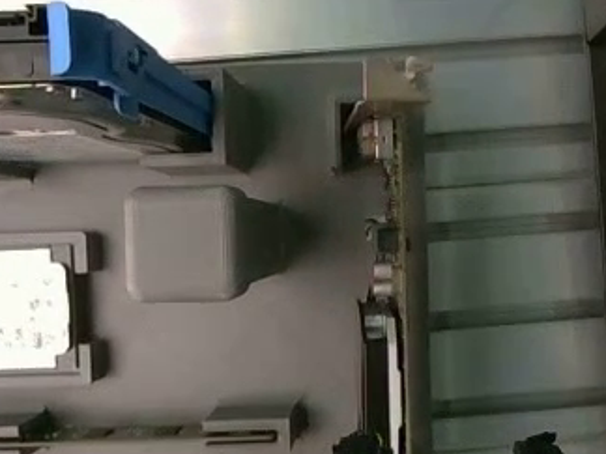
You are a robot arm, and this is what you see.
Looking at this photo, what's the depth of point (548, 27)? In mm, please. Tell me briefly.
Close to 317 millimetres.
Compute the norm of the vector from point (548, 27) to point (421, 378). In mm, please. Tell me briefly.
That's roughly 166 millimetres.
Camera distance of point (36, 311)? In mm, please. Tell me briefly.
321 millimetres.
How far from the camera would you say point (421, 378) is? In mm, please. Tell me briefly.
Close to 320 millimetres.
Point (315, 309) — depth? In mm, please. Tell me briefly.
Depth: 325 millimetres.
Work out how far point (333, 415) is from the camera's viewpoint. In mm, please. Tell me briefly.
About 324 millimetres from the camera.
